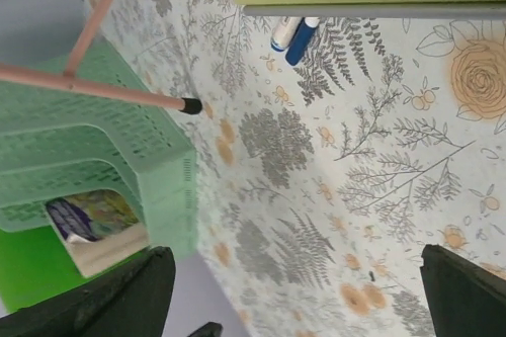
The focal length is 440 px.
> What side-to-side motion aligns the claw with the marker located at [309, 26] in millimetres? Just the number. Count right as positive.
+7
> With 100 mm more along my pointing direction, would I still be short of the marker located at [309, 26]? Return a boolean.
True
